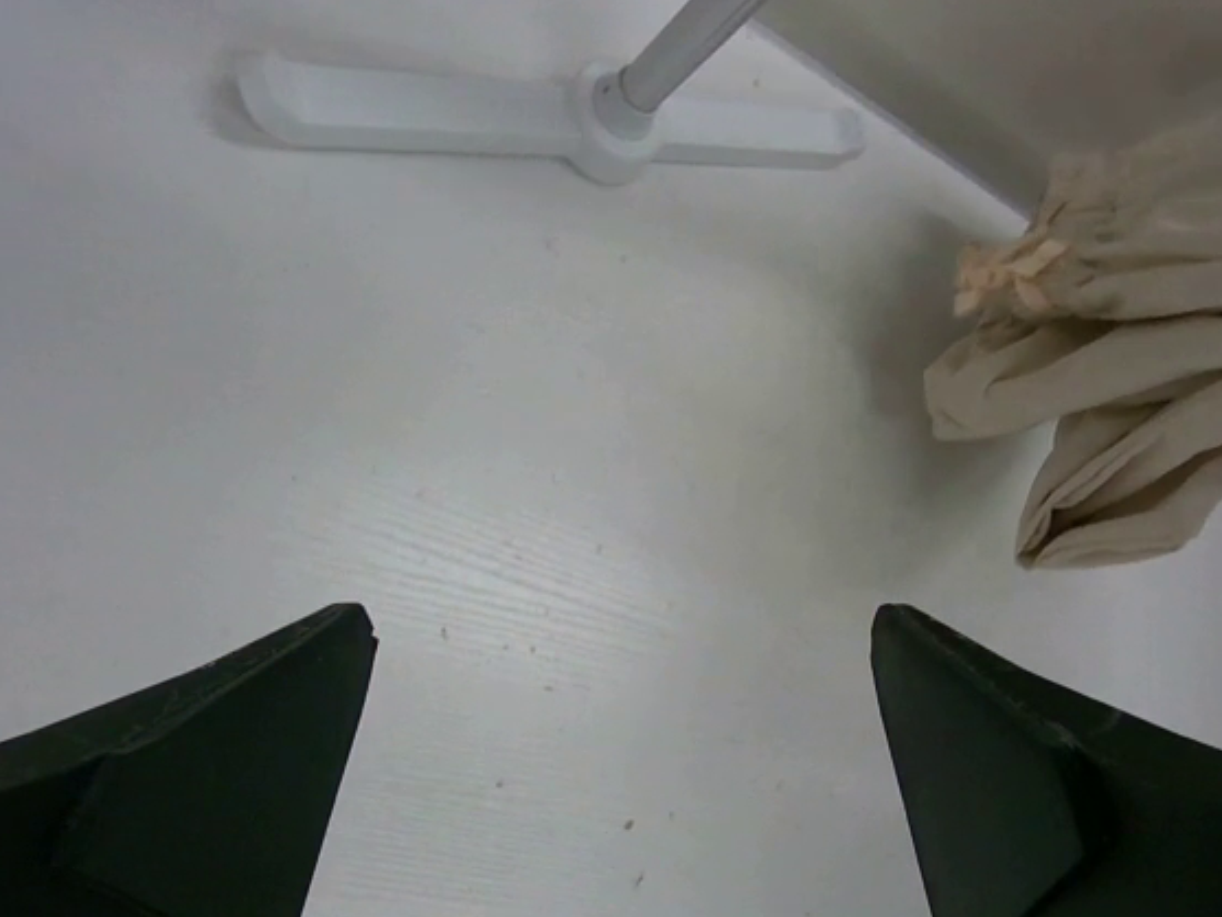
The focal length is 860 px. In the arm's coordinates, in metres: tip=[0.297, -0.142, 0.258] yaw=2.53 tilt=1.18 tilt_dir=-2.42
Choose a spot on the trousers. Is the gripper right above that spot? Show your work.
Trousers: pixel (1163, 365)
Where the gripper would land: (353, 686)
Offset right in the image ~ 0.346 m
Offset up in the image ~ 0.157 m
Image right, in the arm's axes = (cos(yaw), sin(yaw)) = (cos(2.53), sin(2.53)) = (-0.819, 0.574)
Image up, in the arm's axes = (-sin(yaw), cos(yaw)) = (-0.574, -0.819)
Move = offset right * image right + offset up * image up = 0.346 * (-0.819, 0.574) + 0.157 * (-0.574, -0.819) = (-0.373, 0.070) m
New position = tip + move = (0.297, -0.142) + (-0.373, 0.070) = (-0.076, -0.072) m
Distance to move = sqrt((-0.373)**2 + 0.070**2) = 0.380 m
Lined up (within 0.02 m)? 0.380 >= 0.02, so no
